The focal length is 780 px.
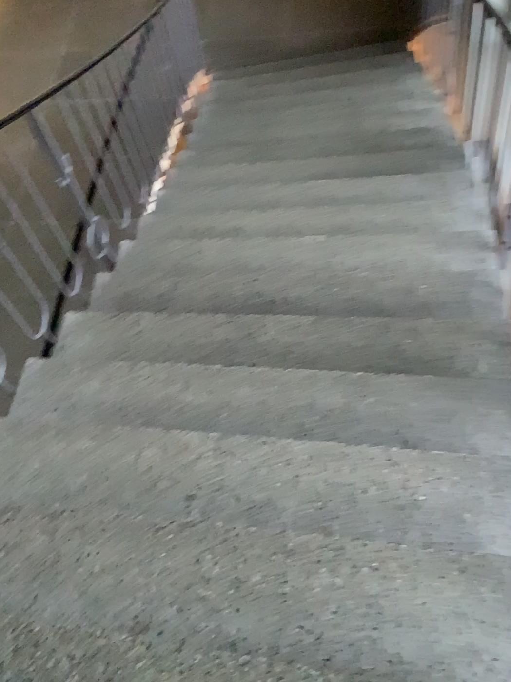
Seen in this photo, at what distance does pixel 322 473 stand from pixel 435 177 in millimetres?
2191

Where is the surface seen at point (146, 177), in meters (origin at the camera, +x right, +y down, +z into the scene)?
(-0.54, -0.81, 3.81)

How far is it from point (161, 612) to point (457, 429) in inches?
39.0

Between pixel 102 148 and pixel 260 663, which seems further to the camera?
pixel 102 148

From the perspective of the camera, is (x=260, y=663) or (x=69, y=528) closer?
(x=260, y=663)

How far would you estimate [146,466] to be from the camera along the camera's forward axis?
2186 millimetres

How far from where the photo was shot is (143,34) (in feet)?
12.9

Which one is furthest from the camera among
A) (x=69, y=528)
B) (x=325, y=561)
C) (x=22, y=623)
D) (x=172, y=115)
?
(x=172, y=115)

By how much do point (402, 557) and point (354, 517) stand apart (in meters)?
0.18

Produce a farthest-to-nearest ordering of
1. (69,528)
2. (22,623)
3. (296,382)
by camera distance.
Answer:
(296,382)
(69,528)
(22,623)

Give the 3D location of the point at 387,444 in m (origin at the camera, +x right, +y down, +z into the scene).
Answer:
(0.38, 0.29, 2.23)

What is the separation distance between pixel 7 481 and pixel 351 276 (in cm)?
153

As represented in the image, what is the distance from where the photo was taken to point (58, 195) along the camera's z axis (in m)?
2.81

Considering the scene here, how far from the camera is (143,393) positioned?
245 cm

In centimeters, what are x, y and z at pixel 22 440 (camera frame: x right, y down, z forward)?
(-69, 29, 229)

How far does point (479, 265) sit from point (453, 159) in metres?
1.22

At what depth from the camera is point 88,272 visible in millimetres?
3087

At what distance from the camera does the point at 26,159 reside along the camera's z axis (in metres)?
2.56

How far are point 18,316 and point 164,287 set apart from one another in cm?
73

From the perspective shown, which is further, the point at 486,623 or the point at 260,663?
the point at 486,623

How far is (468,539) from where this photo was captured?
1.89m

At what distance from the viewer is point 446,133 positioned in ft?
14.5

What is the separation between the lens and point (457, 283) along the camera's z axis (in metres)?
2.93
